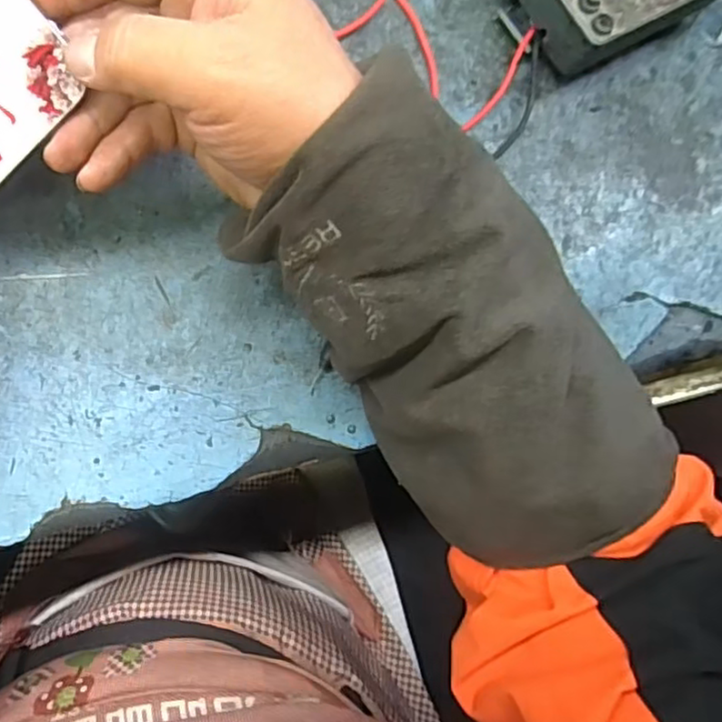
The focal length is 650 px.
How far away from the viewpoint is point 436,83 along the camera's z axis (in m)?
0.393

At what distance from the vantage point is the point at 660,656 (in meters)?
0.282

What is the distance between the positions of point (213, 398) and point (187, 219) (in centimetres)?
9.7

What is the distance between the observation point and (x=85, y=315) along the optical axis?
12.41 inches

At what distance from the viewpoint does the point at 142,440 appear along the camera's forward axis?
313 mm

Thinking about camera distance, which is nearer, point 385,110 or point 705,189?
point 385,110

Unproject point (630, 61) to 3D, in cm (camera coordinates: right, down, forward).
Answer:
(14.9, -17.5, 44.1)

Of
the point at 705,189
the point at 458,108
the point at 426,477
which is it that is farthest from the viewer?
the point at 705,189

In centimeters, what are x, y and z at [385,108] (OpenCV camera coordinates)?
(0.5, -8.8, 24.1)

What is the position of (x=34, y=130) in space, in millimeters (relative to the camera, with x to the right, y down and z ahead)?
(-129, -91, 240)

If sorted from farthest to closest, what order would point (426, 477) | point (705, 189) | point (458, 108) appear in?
point (705, 189) → point (458, 108) → point (426, 477)

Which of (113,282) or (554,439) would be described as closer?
(554,439)

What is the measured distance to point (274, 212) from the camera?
0.249 metres

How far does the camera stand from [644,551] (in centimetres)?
31.8

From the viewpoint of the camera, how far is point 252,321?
344mm

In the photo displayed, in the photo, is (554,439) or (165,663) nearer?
(554,439)

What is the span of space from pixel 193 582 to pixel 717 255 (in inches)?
14.98

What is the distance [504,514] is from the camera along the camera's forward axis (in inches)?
12.08

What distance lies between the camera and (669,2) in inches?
15.70

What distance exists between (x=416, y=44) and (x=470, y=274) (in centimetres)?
19.4

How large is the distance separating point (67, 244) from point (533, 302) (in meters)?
0.224

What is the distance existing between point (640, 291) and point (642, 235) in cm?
3.4

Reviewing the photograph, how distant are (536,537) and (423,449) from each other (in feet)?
0.198
